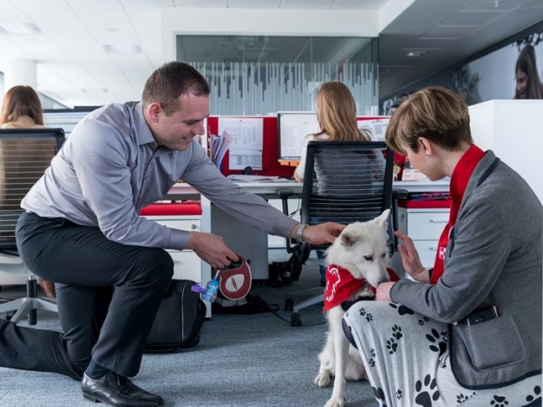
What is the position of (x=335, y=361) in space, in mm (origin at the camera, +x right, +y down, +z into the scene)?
(228, 566, 1929)

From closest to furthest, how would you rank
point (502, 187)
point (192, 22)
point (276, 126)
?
1. point (502, 187)
2. point (276, 126)
3. point (192, 22)

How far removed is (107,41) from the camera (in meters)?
8.75

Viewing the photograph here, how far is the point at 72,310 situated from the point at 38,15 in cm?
656

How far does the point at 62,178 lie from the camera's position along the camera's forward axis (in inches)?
75.5

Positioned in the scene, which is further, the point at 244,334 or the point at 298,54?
the point at 298,54

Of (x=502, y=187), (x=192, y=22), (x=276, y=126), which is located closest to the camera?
(x=502, y=187)

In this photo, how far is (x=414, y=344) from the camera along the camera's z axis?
1.35m

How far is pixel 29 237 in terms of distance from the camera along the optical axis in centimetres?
192

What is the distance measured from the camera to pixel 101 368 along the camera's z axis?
1835 mm

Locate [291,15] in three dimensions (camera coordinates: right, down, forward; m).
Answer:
(0.28, -2.58, 7.30)

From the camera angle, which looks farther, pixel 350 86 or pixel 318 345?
pixel 350 86

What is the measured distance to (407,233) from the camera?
334 centimetres

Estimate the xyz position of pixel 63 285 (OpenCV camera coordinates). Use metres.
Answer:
(-0.77, 0.30, 1.96)

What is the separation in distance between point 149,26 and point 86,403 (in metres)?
6.99

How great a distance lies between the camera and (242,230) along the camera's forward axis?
3.75 metres

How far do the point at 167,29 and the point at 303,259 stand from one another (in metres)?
5.24

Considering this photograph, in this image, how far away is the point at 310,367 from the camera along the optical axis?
7.45ft

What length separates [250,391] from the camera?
2.01 meters

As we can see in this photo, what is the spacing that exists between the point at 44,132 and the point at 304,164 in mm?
1346

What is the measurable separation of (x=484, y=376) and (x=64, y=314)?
57.2 inches

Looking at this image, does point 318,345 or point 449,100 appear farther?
point 318,345

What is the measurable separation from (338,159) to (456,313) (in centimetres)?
173
